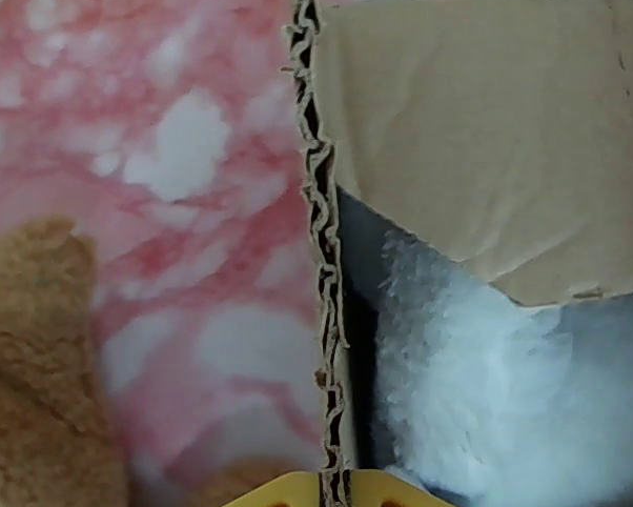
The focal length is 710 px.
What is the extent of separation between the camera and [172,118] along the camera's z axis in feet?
1.001

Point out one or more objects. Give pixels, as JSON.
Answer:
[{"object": "white plush toy", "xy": [521, 406]}, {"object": "cardboard box", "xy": [572, 112]}]

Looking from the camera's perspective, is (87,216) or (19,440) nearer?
(19,440)

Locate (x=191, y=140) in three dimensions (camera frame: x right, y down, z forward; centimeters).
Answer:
(-5.4, -4.8, 30.4)

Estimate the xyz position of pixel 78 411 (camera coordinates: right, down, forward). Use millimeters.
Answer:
(-88, 61, 249)

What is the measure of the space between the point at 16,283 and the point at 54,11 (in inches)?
5.81

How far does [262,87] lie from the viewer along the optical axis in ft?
0.998

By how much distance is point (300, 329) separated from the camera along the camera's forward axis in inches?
11.86

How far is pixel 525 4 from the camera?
0.138 m

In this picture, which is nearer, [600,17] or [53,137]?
[600,17]

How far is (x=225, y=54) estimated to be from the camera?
0.305m

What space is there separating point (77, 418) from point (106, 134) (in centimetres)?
12.9

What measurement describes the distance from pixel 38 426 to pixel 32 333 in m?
0.034

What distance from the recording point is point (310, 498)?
85mm

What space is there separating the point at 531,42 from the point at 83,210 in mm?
225

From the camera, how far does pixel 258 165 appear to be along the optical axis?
0.996 feet

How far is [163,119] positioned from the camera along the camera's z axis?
305 millimetres
